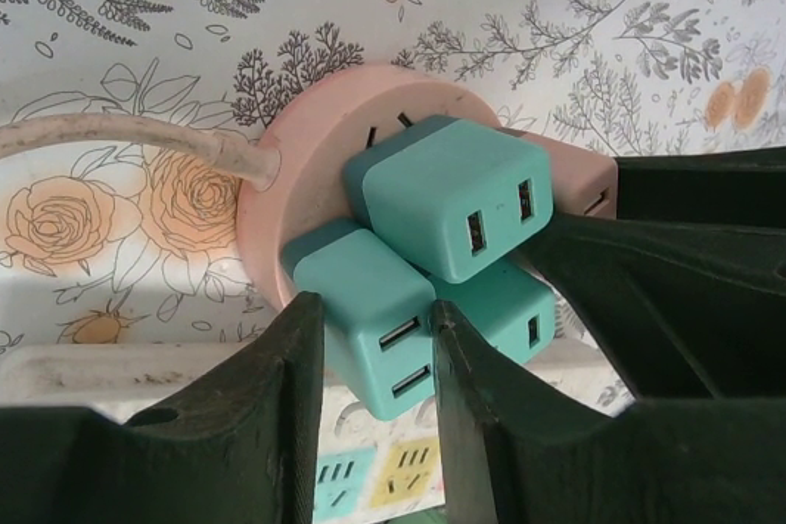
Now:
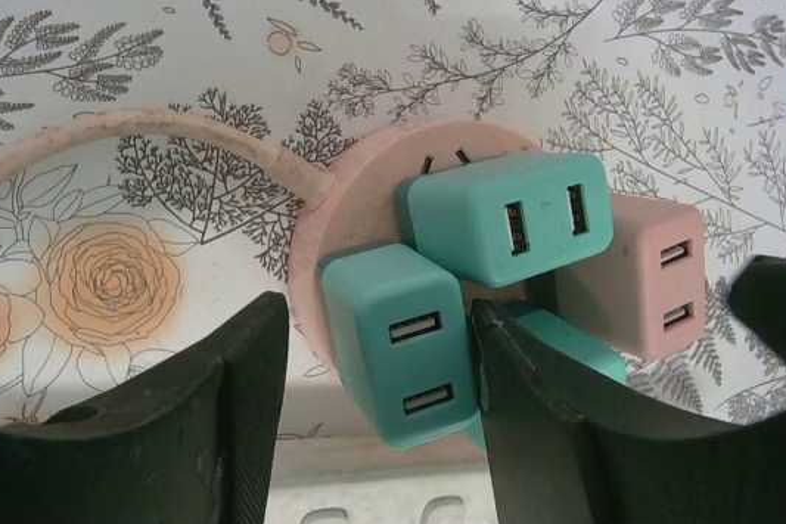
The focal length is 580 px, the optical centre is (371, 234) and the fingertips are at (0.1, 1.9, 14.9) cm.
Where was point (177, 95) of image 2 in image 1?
[299, 23]
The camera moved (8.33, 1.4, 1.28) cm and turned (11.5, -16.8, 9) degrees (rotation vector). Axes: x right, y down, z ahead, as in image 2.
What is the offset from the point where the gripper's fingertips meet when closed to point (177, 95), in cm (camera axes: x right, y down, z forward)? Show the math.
In image 1: (299, 23)
Lens distortion: small
Without the rotation = (299, 23) rotated by (-11.5, 16.8, -9) degrees = (448, 148)
Shift in x = 448 − 177 = 271 px
Pixels from centre = 448 − 371 = 77 px
Depth = (focal length × move right − pixels from centre × move ahead) ÷ shift = (580 × 8.33 − 77 × 1.28) ÷ 271 = (4831.4 − 98.56) ÷ 271 = 4732.84 ÷ 271 = 17.5 cm
Right of the camera = (x − centre x) × depth ÷ focal length = (177 − 371) × 17.5 ÷ 580 = -5.9 cm
Down from the camera = (y − centre y) × depth ÷ focal length = (95 − 234) × 17.5 ÷ 580 = -4.2 cm
Offset = (right, down, depth) − fingertips = (-5.9, -4.2, 17.5) − (0.1, 1.9, 14.9) = (-6.0, -6.1, 2.6) cm
Between the fingers? no
